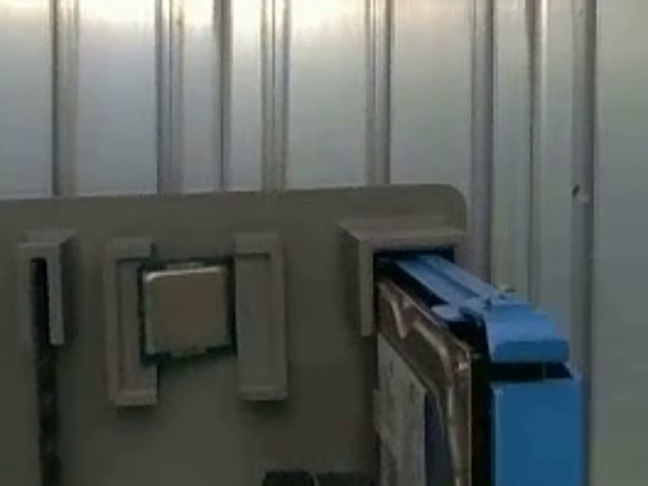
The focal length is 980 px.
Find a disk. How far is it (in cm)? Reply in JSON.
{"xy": [423, 396], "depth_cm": 26.0}
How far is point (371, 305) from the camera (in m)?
0.333
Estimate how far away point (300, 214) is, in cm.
36.3
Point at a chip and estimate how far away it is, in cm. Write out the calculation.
Pixel: (187, 312)
Edges: (186, 263), (186, 357)
Span in pixels = 357 − 263 = 94 px
Physical span ≈ 3.4 cm
Depth = focal length × physical span / span in pixels = 980 × 3.4 / 94 = 35.4 cm
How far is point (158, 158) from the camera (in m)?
0.370
